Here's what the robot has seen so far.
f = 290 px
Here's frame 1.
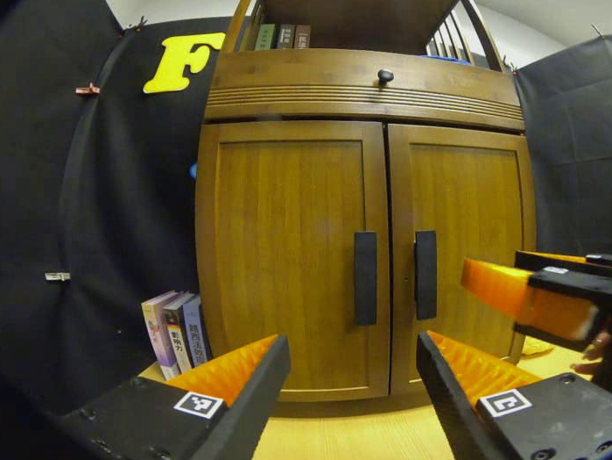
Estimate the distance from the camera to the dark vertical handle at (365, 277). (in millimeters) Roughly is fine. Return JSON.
{"result_mm": 367}
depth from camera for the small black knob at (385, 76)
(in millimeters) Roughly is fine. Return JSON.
{"result_mm": 368}
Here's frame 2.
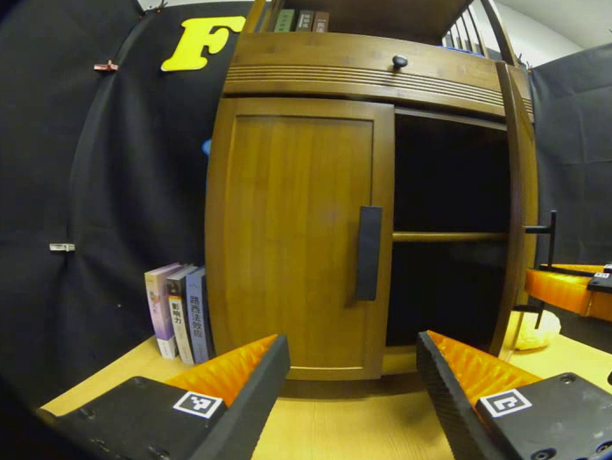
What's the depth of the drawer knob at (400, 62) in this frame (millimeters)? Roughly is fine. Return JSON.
{"result_mm": 362}
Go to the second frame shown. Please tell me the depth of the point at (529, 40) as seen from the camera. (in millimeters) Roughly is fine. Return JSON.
{"result_mm": 1103}
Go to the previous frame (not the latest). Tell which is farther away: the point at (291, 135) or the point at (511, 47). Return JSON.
{"result": "point at (511, 47)"}
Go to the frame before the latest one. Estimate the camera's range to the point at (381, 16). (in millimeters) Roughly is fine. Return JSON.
{"result_mm": 618}
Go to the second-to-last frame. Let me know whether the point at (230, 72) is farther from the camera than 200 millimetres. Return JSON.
{"result": true}
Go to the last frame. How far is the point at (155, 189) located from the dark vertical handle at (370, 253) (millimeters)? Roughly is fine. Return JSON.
{"result_mm": 763}
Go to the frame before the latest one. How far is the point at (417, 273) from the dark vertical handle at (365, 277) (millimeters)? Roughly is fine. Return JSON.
{"result_mm": 76}
